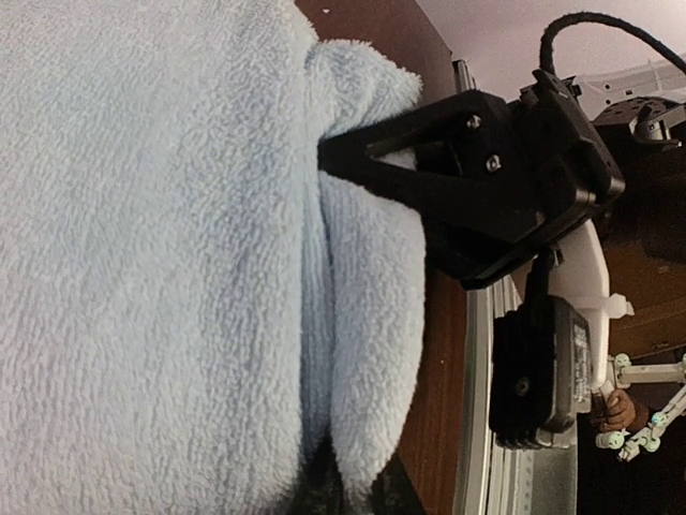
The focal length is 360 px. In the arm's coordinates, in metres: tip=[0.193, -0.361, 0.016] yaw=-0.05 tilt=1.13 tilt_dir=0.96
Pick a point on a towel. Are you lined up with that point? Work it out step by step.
Towel: at (212, 299)
Where the gripper would land, going straight down: (337, 454)
Offset right in the image ≈ -0.048 m
Offset up in the image ≈ 0.034 m
Image right, in the arm's axes = (cos(yaw), sin(yaw)) = (cos(-0.05), sin(-0.05)) = (0.999, -0.050)
Image up, in the arm's axes = (-sin(yaw), cos(yaw)) = (0.050, 0.999)
Move = offset right × image right + offset up × image up = -0.048 × (0.999, -0.050) + 0.034 × (0.050, 0.999) = (-0.046, 0.036) m
Goal = tip + move = (0.193, -0.361) + (-0.046, 0.036) = (0.147, -0.325) m
Distance to move = √((-0.046)² + 0.036²) = 0.058 m
Lined up (within 0.02 m)? 0.058 ≥ 0.02, so no
